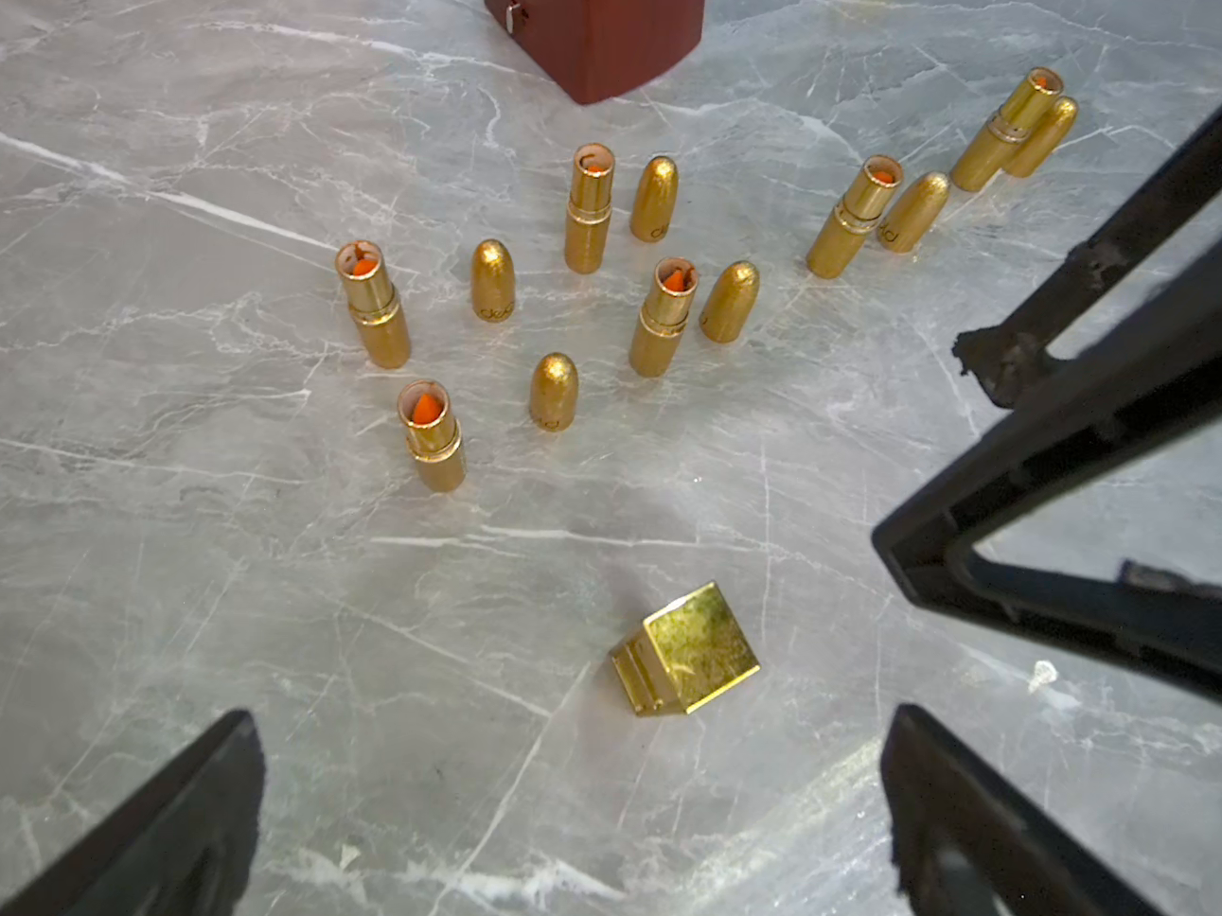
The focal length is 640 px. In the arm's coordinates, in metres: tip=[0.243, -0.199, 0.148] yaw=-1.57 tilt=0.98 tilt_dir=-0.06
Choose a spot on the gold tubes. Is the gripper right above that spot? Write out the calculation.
Gold tubes: pixel (657, 317)
Where the gripper would land: (543, 747)
Gap right in the picture ≈ 0.037 m
Gap up in the picture ≈ 0.132 m
Picture right, in the arm's axes = (cos(yaw), sin(yaw)) = (cos(-1.57), sin(-1.57)) = (0.001, -1.000)
Picture up, in the arm's axes = (-sin(yaw), cos(yaw)) = (1.000, 0.001)
Move = gap right * picture right + gap up * picture up = 0.037 * (0.001, -1.000) + 0.132 * (1.000, 0.001) = (0.132, -0.037) m
New position = tip + move = (0.243, -0.199) + (0.132, -0.037) = (0.375, -0.236) m
Length of the move = sqrt(0.132^2 + (-0.037)^2) = 0.137 m
Lined up (within 0.02 m)? 0.137 >= 0.02, so no
